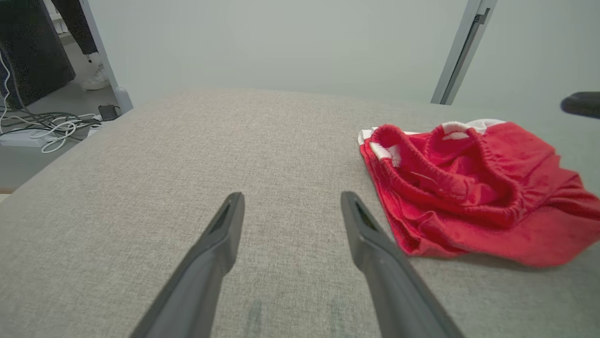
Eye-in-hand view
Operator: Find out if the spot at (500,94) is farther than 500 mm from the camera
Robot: yes
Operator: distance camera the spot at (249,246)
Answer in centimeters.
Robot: 17.6 cm
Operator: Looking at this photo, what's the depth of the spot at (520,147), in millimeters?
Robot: 202 mm
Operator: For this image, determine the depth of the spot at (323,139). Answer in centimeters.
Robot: 29.1 cm
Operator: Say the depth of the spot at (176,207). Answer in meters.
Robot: 0.203 m
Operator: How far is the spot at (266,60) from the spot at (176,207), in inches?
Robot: 23.5 in
